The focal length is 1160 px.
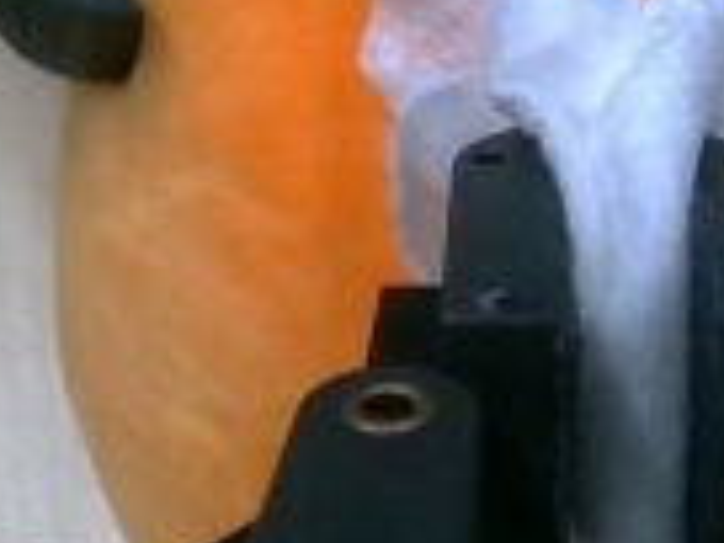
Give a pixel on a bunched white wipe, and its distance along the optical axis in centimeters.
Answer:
(614,61), 9.3 centimeters

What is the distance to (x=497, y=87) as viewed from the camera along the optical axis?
96 millimetres

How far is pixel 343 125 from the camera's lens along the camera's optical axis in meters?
0.104

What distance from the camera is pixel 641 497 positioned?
84 millimetres

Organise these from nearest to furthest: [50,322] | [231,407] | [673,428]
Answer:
[673,428] < [231,407] < [50,322]

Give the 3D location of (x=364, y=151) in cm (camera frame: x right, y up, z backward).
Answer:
(0.0, 1.1, -10.3)

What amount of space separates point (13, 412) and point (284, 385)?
11.7cm

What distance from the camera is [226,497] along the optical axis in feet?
0.348

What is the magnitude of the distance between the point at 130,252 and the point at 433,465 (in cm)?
7.0

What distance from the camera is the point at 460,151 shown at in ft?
0.309

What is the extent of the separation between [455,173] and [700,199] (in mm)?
19

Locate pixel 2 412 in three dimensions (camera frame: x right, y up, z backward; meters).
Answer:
(-0.060, -0.023, -0.207)

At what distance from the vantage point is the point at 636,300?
85mm

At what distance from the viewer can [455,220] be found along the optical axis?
0.277 feet

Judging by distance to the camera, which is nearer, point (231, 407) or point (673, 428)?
point (673, 428)

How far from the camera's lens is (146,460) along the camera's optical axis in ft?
0.375

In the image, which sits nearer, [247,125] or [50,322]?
[247,125]

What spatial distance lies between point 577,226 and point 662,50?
1.7 cm
